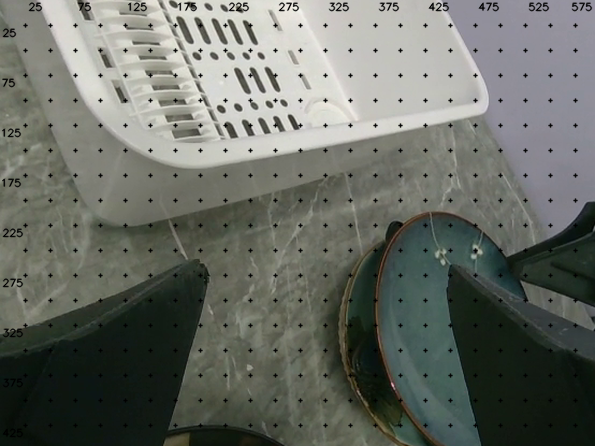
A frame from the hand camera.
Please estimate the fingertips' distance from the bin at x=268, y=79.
338 mm

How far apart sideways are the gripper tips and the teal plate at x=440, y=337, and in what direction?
91 mm right

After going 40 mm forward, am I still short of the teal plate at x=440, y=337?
yes

